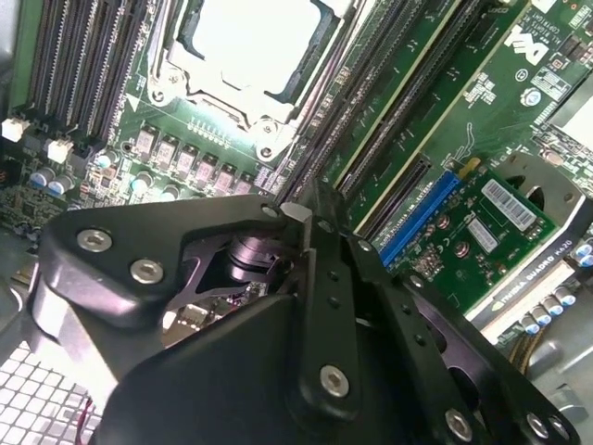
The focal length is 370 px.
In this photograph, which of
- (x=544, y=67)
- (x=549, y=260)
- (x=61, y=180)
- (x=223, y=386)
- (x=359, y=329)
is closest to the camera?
(x=223, y=386)

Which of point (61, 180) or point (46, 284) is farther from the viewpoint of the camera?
point (61, 180)

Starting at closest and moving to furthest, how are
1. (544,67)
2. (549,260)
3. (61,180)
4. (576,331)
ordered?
(549,260) → (544,67) → (61,180) → (576,331)

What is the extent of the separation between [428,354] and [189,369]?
53 millimetres

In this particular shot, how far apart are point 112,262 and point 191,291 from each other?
0.032m

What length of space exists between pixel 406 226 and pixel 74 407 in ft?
0.909

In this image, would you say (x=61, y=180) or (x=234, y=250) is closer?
(x=234, y=250)

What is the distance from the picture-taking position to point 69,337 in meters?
0.070

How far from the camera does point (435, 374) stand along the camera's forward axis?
0.255 feet

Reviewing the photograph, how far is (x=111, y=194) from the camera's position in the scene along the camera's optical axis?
0.196m

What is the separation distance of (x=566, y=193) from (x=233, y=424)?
0.424ft

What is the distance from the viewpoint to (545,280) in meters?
0.200

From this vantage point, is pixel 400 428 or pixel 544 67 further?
pixel 544 67

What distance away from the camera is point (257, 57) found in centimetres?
15.4

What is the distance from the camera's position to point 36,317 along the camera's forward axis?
0.247 feet

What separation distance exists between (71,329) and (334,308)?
5.4 cm

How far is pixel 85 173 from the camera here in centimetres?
19.1

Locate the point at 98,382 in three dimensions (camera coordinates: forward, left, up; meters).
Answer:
(0.065, 0.035, -0.029)

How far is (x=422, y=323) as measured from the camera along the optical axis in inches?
3.74

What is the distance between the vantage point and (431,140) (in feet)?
0.581

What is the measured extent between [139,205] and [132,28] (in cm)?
10.6

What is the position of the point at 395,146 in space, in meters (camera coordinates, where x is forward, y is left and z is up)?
(0.168, -0.046, 0.033)

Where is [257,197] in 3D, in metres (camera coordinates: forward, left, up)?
(0.123, 0.013, 0.008)
